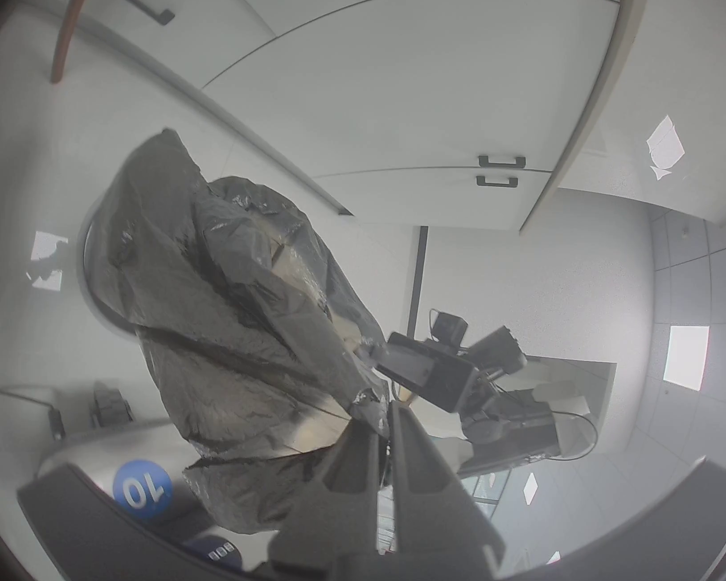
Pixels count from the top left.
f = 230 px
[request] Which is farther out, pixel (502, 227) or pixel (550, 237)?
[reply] It would be pixel (550, 237).
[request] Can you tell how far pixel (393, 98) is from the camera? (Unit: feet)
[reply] Pixel (393, 98) sits about 1 ft away.
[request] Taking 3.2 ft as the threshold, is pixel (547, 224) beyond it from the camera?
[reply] yes
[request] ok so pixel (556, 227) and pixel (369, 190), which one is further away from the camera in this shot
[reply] Looks like pixel (556, 227).
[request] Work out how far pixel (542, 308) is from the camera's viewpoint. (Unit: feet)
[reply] Its depth is about 6 ft.
